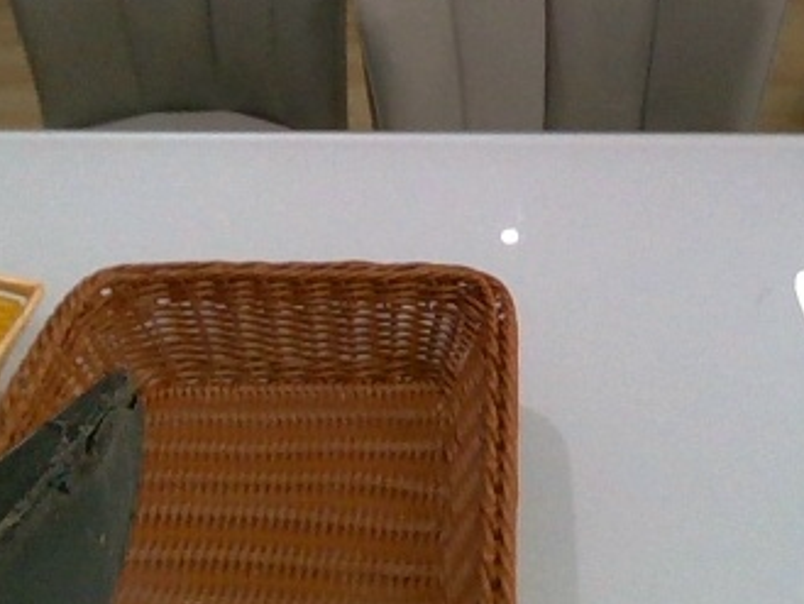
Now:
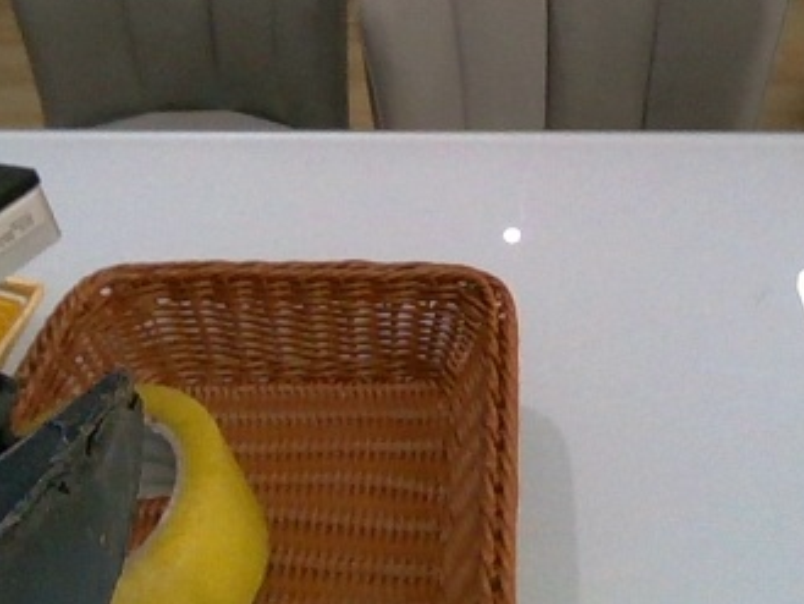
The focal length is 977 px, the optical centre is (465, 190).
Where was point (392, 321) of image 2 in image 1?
[391, 322]
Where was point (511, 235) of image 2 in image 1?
[509, 236]
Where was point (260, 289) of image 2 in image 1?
[260, 290]
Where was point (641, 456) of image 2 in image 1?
[640, 456]
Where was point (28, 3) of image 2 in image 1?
[26, 4]
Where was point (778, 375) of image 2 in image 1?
[777, 376]
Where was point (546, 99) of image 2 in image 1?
[544, 100]
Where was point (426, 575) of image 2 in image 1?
[426, 575]
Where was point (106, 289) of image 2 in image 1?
[106, 290]
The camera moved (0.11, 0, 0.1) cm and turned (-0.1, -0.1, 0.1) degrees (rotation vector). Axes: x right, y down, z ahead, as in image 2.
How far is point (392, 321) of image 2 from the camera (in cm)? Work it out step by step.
Match in image 1: (391, 322)
Lens distortion: small
Without the rotation = (391, 322) rotated by (0.1, 0.1, -0.1) degrees = (393, 320)
Shift in x = 393 − 392 = 1 px, too small to triangulate
Depth ≈ 53.6 cm
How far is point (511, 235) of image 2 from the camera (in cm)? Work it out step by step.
Match in image 1: (509, 236)
Lens distortion: small
Without the rotation = (509, 236) rotated by (0.1, 0.1, -0.1) degrees = (511, 234)
Shift in y = 234 − 235 = -1 px, too small to triangulate
Depth ≈ 69.6 cm
